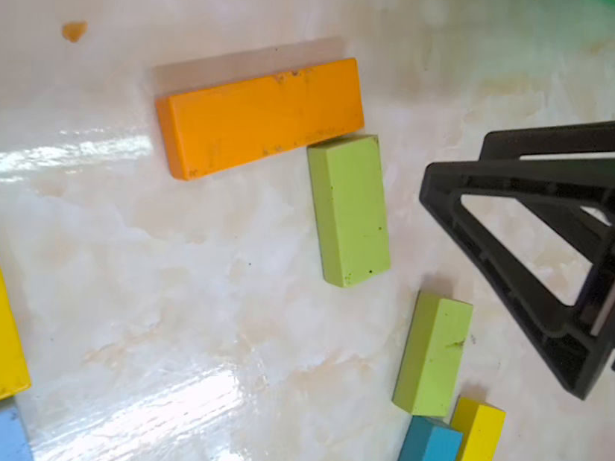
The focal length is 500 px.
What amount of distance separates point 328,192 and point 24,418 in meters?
0.140

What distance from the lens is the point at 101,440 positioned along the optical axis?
0.183 m

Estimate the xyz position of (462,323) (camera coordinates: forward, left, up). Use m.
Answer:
(0.277, -0.082, -0.047)

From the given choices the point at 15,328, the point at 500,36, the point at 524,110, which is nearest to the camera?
the point at 15,328

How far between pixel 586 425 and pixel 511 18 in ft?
0.994

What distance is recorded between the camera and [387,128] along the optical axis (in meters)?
0.247

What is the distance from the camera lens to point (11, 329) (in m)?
0.146

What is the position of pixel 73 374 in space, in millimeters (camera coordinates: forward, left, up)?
(173, 85, -49)

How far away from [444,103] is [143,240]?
6.70 inches

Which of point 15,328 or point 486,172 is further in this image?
point 486,172

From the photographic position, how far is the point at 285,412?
233 millimetres

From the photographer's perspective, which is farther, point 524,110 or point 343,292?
point 524,110

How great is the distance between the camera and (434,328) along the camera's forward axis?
0.266 meters

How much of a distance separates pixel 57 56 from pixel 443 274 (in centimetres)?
21.6

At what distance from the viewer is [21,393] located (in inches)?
6.45

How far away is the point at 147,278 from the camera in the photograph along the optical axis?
0.185 meters

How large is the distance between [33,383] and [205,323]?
66 mm

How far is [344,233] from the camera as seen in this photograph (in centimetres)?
21.9

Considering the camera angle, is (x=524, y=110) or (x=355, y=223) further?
(x=524, y=110)

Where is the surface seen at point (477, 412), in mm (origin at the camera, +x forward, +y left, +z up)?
(300, -97, -99)

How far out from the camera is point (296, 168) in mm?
218

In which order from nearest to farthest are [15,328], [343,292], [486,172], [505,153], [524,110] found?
[15,328]
[486,172]
[505,153]
[343,292]
[524,110]

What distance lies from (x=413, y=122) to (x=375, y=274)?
0.249 ft
